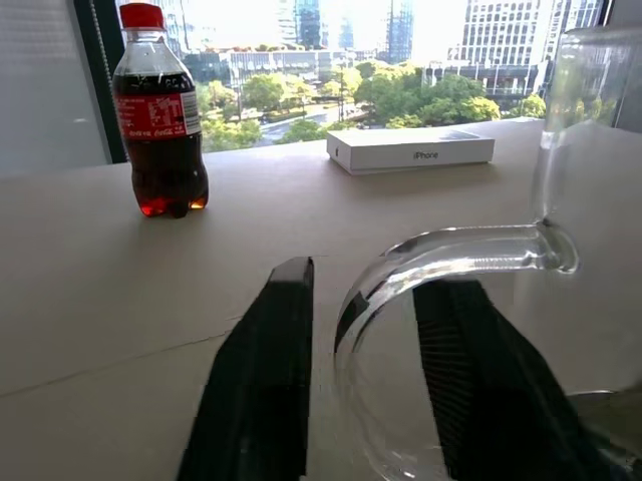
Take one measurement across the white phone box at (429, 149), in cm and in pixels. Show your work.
Physical size ≈ 18.3 cm
Opposite edges: (327, 153), (494, 147)
Size in pixels = √((494 − 327)² + (153 − 147)²) = 167 px
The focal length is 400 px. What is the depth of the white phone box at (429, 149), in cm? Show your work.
Depth = focal length × physical size / size in pixels = 400 × 18.3 / 167 = 43.8 cm
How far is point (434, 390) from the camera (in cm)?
7.6
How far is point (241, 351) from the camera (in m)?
0.065
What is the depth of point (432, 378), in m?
0.076
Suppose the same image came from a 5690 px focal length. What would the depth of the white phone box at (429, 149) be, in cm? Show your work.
Depth = focal length × physical size / size in pixels = 5690 × 18.3 / 167 = 623.5 cm
